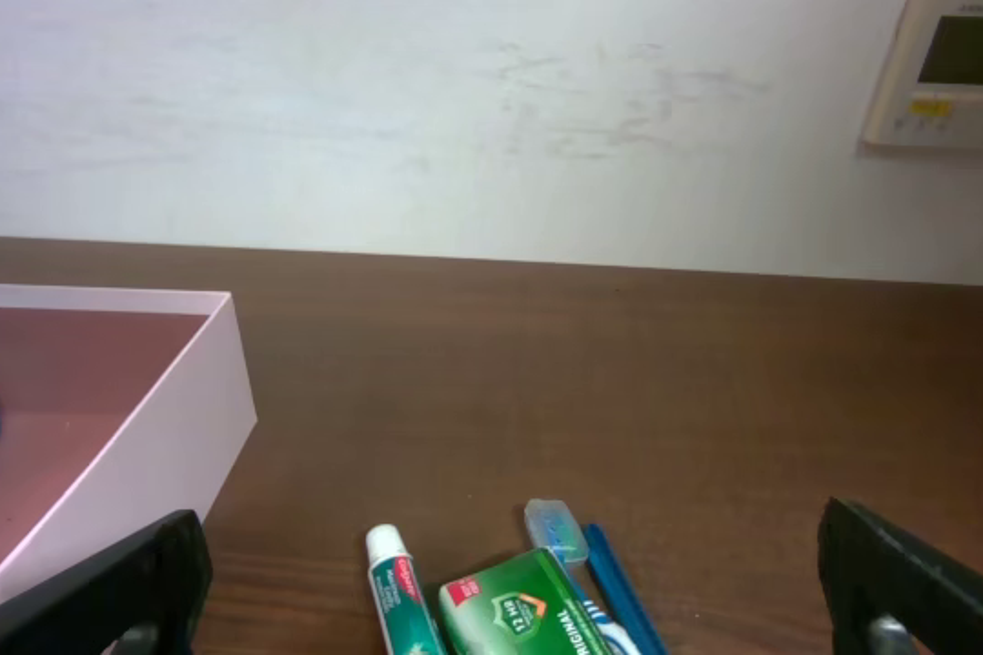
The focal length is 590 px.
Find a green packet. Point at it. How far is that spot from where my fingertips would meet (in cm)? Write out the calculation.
Where the fingertips would meet: pixel (490, 542), depth ≈ 9.5 cm
Green packet: pixel (510, 606), depth ≈ 24.1 cm
Forward = object depth − fingertip depth = 24.1 − 9.5 = 14.6 cm
Right of the fingertips ≈ 0.8 cm
Down from the fingertips ≈ 8.0 cm
Total distance = √(forward² + right² + down²) = √(14.6² + 0.8² + 8.0²) = 16.7 cm
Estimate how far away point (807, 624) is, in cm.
27.1
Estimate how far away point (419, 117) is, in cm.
56.1
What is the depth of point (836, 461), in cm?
37.5
